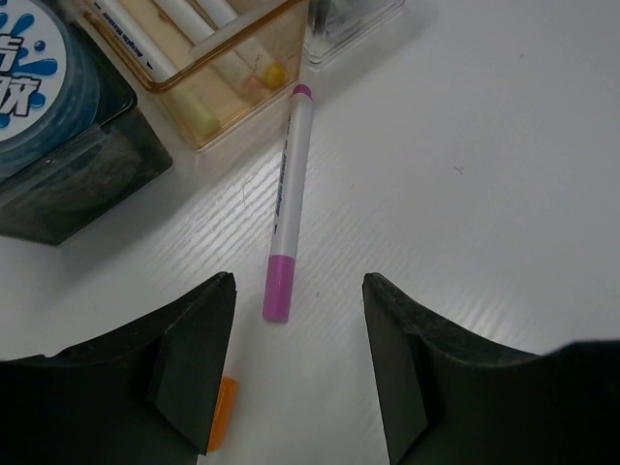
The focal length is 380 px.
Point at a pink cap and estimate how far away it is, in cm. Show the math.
Position in the image: (281, 268)
Endpoints: (275, 320), (282, 256)
Span in pixels = √((282 − 275)² + (320 − 256)²) = 64 px
Physical span ≈ 3.1 cm
Depth = focal length × physical span / span in pixels = 380 × 3.1 / 64 = 18.4 cm
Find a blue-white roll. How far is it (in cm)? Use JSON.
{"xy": [48, 75], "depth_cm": 12.5}
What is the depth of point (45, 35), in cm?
12.7
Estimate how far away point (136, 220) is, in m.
0.191
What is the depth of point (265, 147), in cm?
20.3
